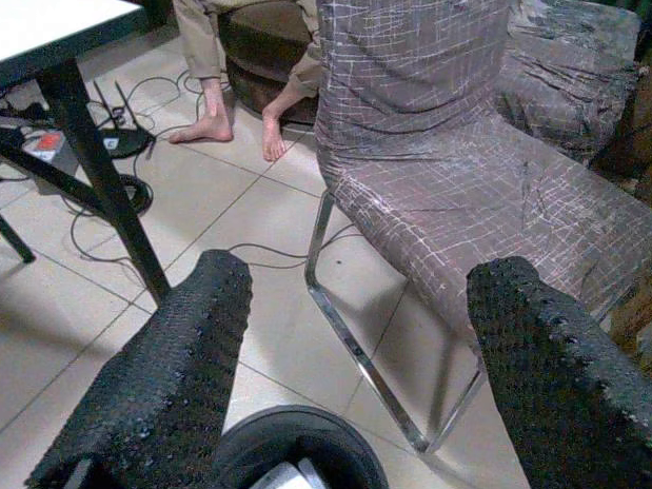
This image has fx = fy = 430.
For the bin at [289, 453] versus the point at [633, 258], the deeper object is the bin at [289, 453].
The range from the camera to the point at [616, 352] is 0.066 m.
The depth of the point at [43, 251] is 1.065 m.
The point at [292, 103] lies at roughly 1.229 m from the camera.
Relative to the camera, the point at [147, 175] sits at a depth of 1.262 m.
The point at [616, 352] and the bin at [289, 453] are 0.696 m apart.
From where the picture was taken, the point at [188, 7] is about 1.159 m away.
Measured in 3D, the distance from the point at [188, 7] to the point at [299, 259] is 0.752 m.
